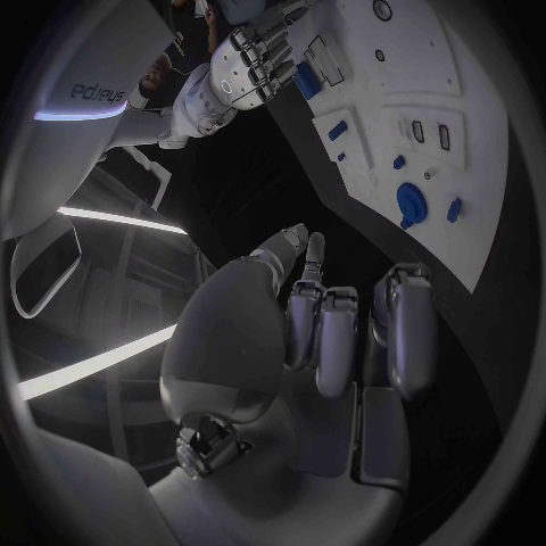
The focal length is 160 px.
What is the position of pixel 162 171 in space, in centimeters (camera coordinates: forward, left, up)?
(105.9, 102.7, 75.0)

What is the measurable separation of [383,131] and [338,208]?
445mm

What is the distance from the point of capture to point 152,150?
931 mm

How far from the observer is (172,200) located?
123.2 cm

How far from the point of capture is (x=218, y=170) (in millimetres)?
1075

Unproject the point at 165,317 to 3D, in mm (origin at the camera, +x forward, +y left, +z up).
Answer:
(2091, 1779, -572)

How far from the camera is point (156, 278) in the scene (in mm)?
2262

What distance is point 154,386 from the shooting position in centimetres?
135.4

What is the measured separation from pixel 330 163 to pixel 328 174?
0.075m

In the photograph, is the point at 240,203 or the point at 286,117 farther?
the point at 240,203

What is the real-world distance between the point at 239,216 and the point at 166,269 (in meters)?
2.170

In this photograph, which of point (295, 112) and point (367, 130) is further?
point (295, 112)

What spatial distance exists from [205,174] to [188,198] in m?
0.278

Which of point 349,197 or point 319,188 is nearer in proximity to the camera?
point 349,197

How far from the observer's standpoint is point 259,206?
122.5 centimetres

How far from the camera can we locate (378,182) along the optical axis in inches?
10.19

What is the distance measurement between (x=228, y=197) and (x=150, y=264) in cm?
211.2

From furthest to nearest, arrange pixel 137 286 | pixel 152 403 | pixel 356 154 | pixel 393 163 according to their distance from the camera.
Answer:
pixel 137 286
pixel 152 403
pixel 356 154
pixel 393 163

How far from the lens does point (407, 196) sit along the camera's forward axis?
0.603 feet

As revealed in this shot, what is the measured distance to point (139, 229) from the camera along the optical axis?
2215 mm

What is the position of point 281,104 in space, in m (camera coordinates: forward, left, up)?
(0.394, -0.022, 0.455)

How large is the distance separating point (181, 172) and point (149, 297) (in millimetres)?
1780

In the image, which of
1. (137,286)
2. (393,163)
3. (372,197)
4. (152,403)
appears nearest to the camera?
(393,163)
